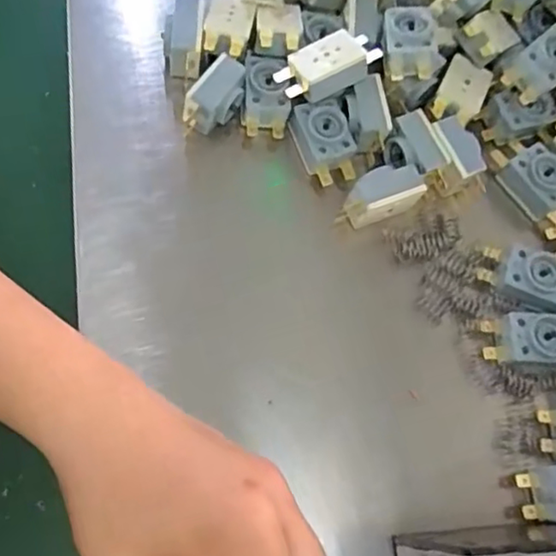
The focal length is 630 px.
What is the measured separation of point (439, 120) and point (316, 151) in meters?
0.076

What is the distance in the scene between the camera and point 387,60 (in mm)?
369

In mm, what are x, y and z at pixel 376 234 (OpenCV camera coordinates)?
(54, -24, 371)

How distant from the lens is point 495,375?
0.353m

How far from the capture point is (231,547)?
0.222 metres

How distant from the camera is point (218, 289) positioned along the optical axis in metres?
0.336

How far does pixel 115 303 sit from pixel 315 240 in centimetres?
11.7

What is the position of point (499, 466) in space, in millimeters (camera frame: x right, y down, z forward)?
(113, 100, 344)

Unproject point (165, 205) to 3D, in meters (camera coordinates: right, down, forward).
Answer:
(-0.066, -0.040, 0.350)

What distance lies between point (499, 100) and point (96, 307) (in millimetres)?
270

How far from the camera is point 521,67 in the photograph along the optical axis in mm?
387

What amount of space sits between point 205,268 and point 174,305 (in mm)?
27

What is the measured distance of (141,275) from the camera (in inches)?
13.09

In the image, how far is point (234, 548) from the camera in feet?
0.728

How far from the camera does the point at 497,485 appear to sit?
341 mm

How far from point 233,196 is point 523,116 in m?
0.182

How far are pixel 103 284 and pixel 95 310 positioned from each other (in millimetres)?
16

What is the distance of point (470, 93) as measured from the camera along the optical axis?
39.2cm
